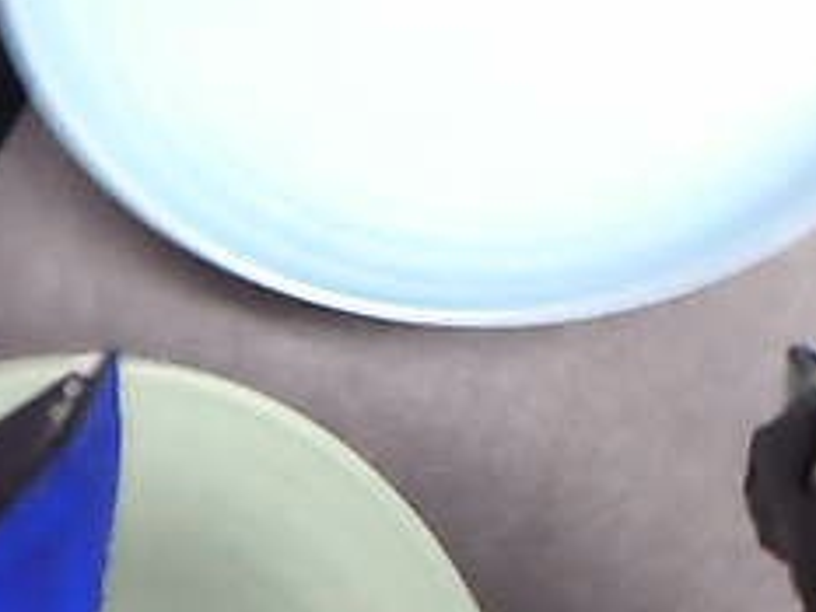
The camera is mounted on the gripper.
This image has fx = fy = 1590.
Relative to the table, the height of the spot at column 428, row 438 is 0.000 m.
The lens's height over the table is 0.328 m.
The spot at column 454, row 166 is 0.017 m above the table.
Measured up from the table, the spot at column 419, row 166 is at 0.017 m.
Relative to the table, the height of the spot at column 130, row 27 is 0.032 m.
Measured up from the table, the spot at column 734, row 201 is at 0.015 m.
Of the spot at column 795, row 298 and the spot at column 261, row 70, the spot at column 261, row 70 is higher.
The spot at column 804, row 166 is 0.016 m above the table.
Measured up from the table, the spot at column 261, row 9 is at 0.026 m.
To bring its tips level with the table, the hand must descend 0.201 m.
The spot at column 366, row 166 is 0.018 m above the table.
